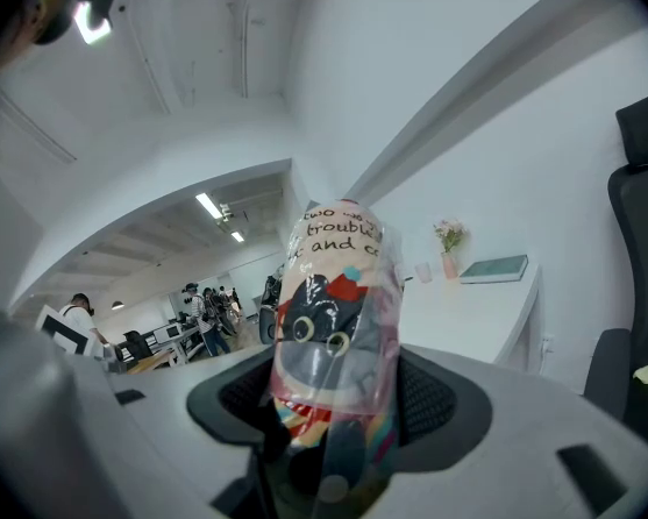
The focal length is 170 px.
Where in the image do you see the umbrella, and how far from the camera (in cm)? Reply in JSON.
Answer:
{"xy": [337, 313], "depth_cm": 7.3}

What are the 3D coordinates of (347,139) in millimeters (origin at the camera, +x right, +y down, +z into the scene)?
(144, -782, 997)

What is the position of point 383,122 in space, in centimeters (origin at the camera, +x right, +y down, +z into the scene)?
(28.2, -66.7, 69.5)

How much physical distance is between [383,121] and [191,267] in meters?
6.249

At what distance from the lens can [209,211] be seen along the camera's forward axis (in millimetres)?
3209

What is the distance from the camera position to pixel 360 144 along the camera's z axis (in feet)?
3.003

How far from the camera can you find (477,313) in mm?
393

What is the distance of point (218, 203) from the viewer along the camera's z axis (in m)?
3.176

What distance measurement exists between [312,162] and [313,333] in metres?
1.758

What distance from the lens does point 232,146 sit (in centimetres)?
141.5

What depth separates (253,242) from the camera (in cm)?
534.6

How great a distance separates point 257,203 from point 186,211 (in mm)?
1770

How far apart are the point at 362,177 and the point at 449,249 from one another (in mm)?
689

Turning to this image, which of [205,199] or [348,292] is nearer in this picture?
[348,292]

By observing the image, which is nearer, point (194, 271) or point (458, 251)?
point (458, 251)

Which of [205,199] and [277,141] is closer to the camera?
[277,141]

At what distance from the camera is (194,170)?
1.301m

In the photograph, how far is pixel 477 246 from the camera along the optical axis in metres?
0.643
